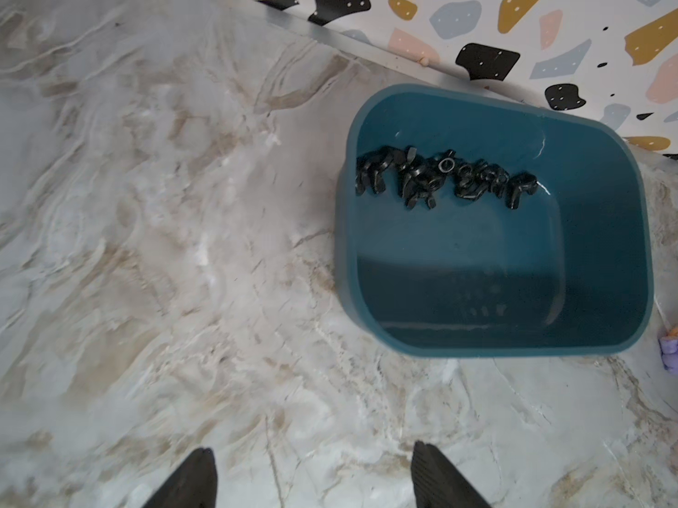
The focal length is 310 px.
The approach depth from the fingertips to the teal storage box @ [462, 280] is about 7.1 in.
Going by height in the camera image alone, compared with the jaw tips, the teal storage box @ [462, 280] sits higher.
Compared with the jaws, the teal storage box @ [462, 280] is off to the right.
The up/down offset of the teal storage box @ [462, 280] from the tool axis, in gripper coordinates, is 1.1 in down.
